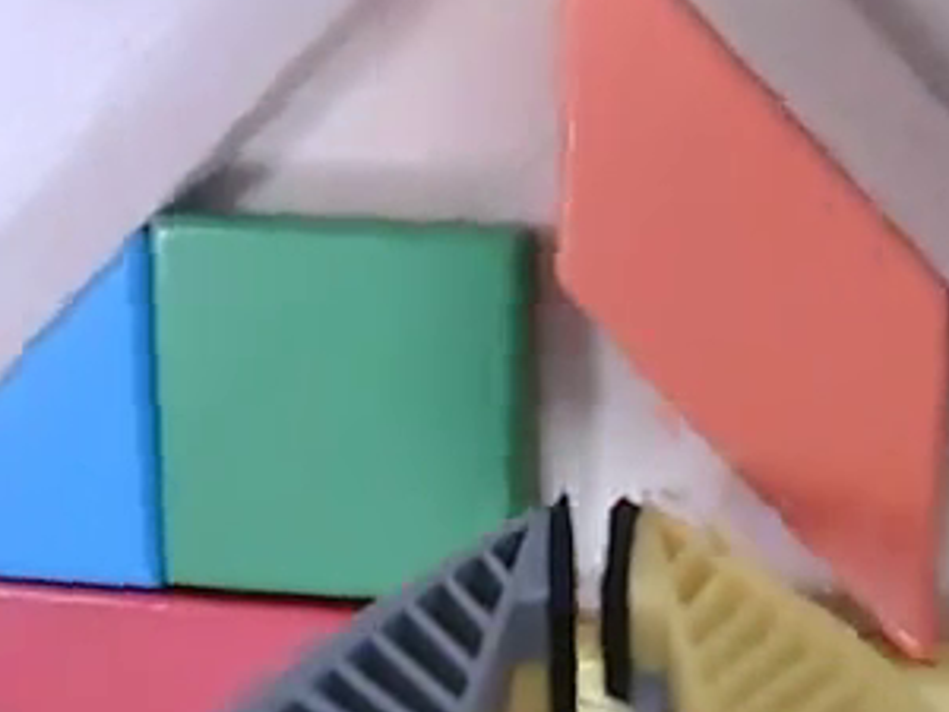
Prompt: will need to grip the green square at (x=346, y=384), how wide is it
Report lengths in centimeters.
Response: About 3.6 centimeters.

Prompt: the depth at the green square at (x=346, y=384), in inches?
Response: About 5.3 inches.

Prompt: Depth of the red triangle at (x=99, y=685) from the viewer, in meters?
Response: About 0.143 meters.

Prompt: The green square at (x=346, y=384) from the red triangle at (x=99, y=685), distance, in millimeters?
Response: About 41 millimeters.

